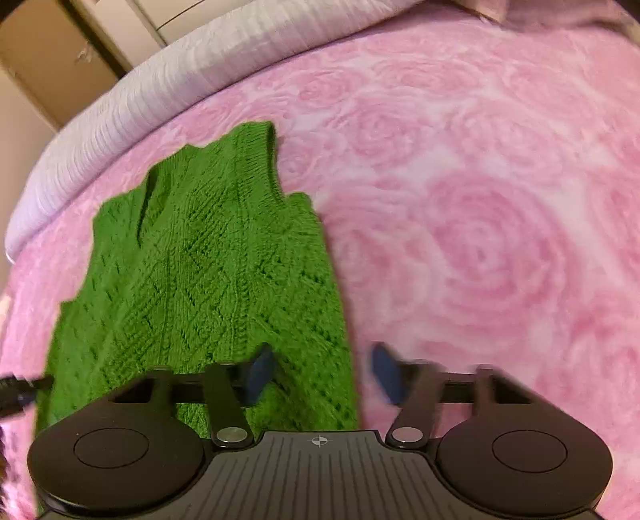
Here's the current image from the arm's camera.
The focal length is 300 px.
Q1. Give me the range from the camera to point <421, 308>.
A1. Approximately 16.1 centimeters.

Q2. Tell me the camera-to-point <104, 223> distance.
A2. Close to 33.1 centimeters.

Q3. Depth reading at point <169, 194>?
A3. That's 30.3 centimeters.

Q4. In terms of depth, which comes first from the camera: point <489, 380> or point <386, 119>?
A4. Point <489, 380> is nearer.

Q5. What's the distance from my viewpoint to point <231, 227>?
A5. About 23.3 centimeters.

